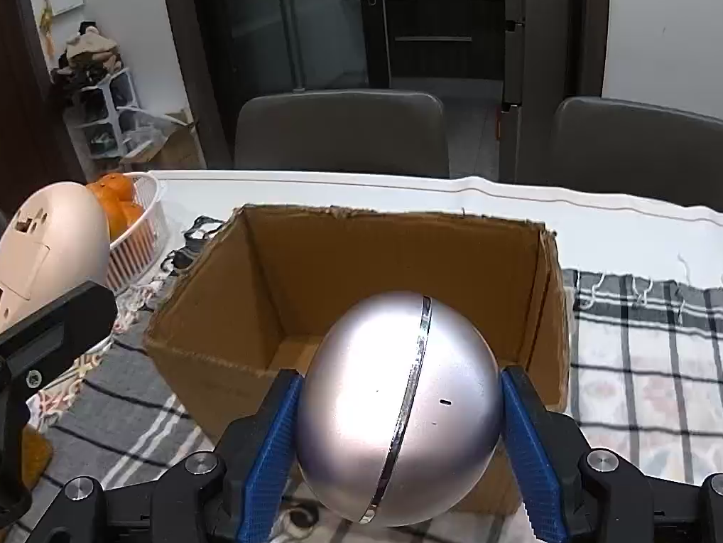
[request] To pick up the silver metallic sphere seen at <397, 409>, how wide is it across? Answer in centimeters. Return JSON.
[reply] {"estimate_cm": 5.1}
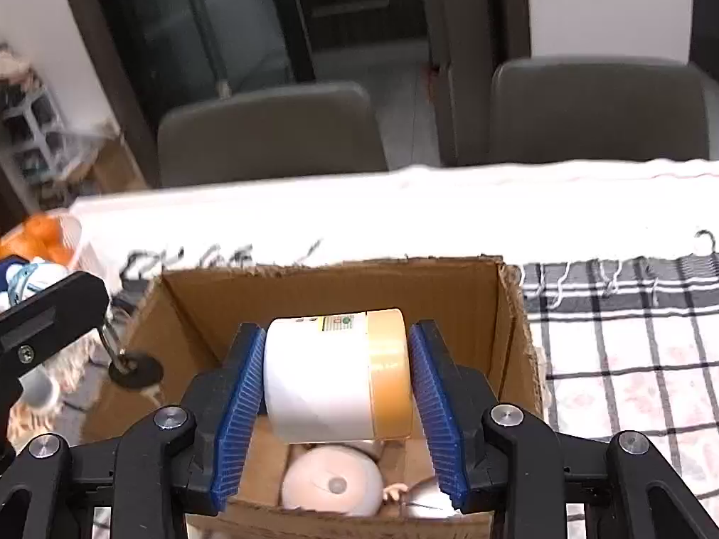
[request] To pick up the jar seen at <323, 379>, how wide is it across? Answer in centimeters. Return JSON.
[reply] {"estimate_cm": 3.7}
